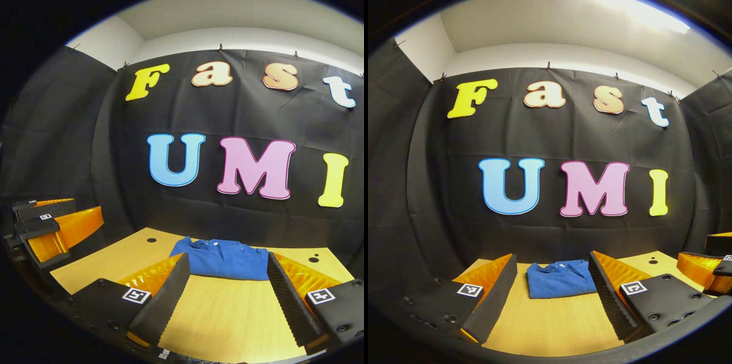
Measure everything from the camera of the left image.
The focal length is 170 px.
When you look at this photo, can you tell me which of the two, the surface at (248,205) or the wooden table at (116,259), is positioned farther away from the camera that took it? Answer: the surface at (248,205)
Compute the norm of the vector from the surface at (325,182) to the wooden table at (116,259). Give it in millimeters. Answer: ~1039 millimeters
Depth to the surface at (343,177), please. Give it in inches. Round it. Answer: ~19 inches
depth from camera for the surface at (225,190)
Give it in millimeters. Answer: ~743 millimeters
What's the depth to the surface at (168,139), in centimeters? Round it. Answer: ~82 centimeters
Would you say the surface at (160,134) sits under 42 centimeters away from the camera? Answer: no
